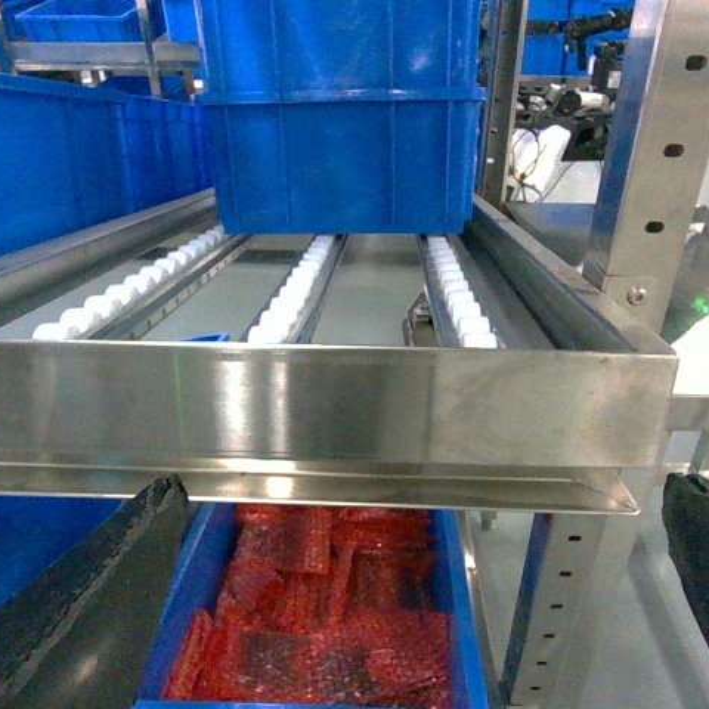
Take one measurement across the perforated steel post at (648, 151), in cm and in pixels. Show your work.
Physical size ≈ 6.5 cm
Edges: (609, 140), (706, 167)
Size in pixels = √((706 − 609)² + (167 − 140)²) = 101 px
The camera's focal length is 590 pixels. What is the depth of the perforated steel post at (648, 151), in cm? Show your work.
Depth = focal length × physical size / size in pixels = 590 × 6.5 / 101 = 38.0 cm
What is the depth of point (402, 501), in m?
0.35
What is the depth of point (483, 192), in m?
1.03
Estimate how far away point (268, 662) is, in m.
0.69
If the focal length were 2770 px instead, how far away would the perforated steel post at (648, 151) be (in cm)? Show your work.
Depth = focal length × physical size / size in pixels = 2770 × 6.5 / 101 = 178.3 cm
